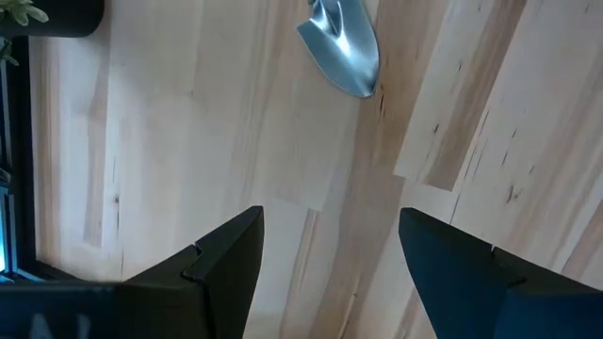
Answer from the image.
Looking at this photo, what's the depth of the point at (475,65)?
Approximately 20.3 cm
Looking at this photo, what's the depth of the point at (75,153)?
Approximately 31.1 cm
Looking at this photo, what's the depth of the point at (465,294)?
Approximately 6.9 cm
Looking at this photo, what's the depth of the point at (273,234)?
Approximately 27.3 cm
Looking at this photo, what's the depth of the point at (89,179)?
Approximately 31.5 cm
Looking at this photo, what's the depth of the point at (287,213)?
Approximately 26.5 cm
